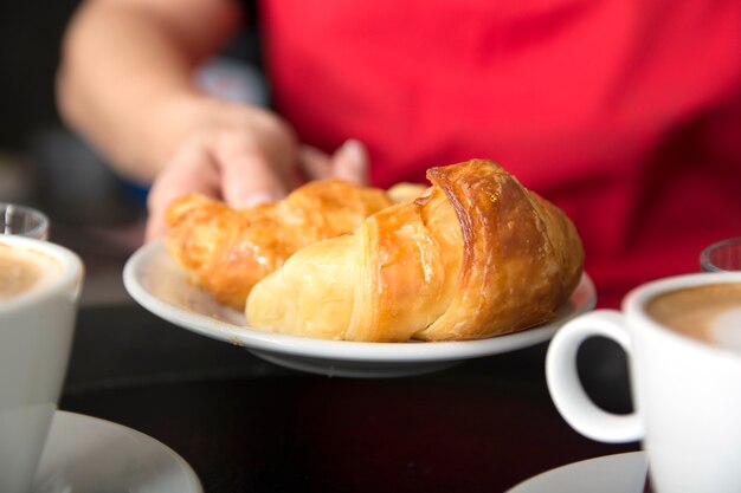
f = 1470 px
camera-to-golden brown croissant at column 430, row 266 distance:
549 millimeters
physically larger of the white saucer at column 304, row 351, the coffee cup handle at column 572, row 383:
The white saucer
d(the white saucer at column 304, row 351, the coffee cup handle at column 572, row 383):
110 millimeters
